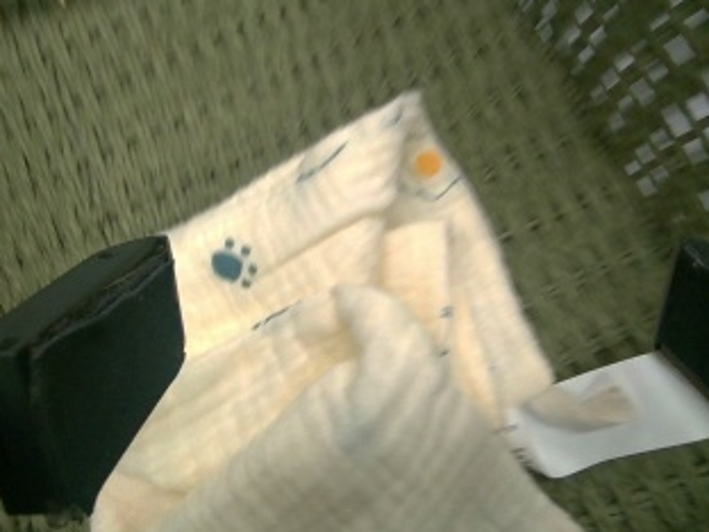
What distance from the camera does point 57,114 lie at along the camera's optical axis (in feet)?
0.694

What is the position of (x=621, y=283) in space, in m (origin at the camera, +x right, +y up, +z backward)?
(0.098, -0.006, -0.175)

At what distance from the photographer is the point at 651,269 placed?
0.175 meters

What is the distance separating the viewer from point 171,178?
201 millimetres

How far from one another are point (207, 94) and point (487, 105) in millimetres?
115

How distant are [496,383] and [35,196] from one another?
19.3cm

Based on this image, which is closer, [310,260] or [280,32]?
[310,260]

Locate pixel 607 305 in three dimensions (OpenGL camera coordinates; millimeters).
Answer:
(92, -14, -173)

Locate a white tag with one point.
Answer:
(614, 414)

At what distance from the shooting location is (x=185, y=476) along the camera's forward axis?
0.172 m

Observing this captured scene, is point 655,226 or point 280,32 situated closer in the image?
point 655,226

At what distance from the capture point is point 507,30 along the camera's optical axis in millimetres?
201

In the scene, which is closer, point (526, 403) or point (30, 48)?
point (526, 403)

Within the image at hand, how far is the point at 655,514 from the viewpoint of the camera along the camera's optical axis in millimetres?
158

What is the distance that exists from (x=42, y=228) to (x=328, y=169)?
116mm

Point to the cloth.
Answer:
(360, 369)

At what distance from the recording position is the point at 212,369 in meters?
0.176

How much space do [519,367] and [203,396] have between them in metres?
0.110

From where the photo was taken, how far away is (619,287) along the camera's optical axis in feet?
0.572
